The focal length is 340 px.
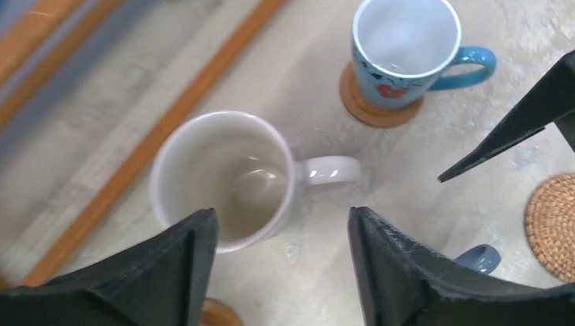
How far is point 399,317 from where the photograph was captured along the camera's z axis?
0.262 feet

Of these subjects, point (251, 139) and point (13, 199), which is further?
point (13, 199)

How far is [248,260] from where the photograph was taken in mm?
335

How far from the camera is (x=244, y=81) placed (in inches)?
14.95

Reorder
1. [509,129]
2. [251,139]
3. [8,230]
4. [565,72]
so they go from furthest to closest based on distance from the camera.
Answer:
[8,230] > [251,139] > [509,129] > [565,72]

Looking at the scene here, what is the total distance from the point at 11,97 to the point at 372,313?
1.501ft

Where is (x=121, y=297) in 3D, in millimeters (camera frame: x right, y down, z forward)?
(-35, 28, 72)

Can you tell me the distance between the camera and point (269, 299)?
0.324 meters

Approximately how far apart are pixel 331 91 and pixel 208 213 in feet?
0.856

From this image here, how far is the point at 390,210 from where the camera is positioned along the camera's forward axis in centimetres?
32.8

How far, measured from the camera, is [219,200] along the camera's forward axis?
310 mm

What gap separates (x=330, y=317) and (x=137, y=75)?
339mm

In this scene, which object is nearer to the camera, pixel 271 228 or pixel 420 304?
pixel 420 304

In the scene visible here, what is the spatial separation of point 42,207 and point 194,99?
206 millimetres

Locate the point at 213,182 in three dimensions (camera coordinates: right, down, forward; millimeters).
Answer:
(-65, 17, 297)

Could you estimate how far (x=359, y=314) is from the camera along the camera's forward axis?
0.311 meters

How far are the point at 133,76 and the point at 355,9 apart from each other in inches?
10.68

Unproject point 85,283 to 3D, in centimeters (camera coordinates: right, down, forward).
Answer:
(-4.2, 2.5, 7.0)

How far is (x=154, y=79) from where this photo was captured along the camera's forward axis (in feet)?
1.288

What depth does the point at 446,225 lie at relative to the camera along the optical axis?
0.318 meters

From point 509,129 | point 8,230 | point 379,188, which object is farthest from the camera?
point 8,230

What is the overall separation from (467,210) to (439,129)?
0.278 feet

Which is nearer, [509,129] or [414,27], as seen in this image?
[509,129]
